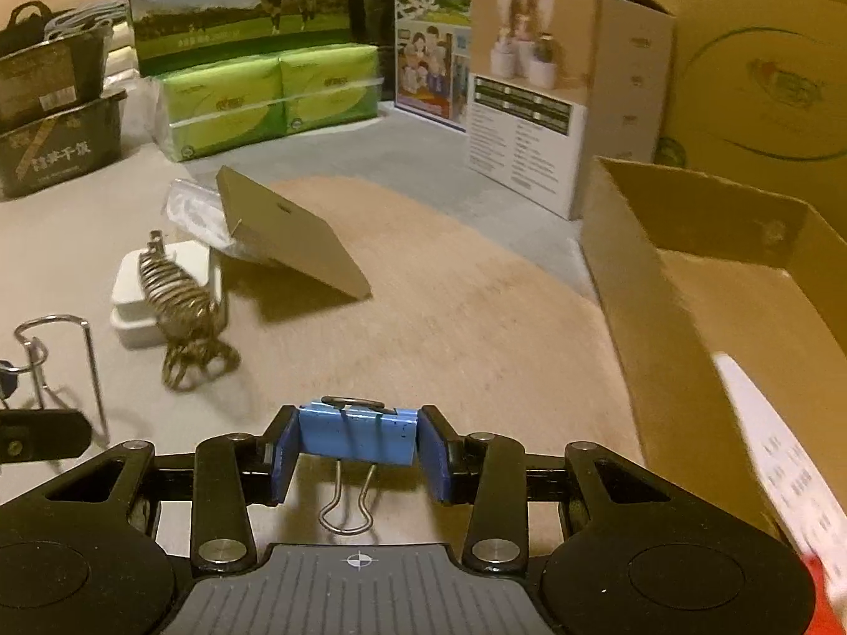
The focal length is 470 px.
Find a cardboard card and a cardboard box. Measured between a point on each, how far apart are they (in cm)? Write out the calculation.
Cardboard card: at (264, 220), depth: about 25.2 cm
Cardboard box: at (569, 66), depth: about 27.5 cm
Offset across the image: about 23.6 cm
Depth offset = 27.5 - 25.2 = 2.3 cm
Straight-line distance = sqrt(offset across the image^2 + depth offset^2) = sqrt(23.6^2 + 2.3^2) = 23.7 cm
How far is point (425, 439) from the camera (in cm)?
11.6
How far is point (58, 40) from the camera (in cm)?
37.0
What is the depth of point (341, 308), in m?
0.254
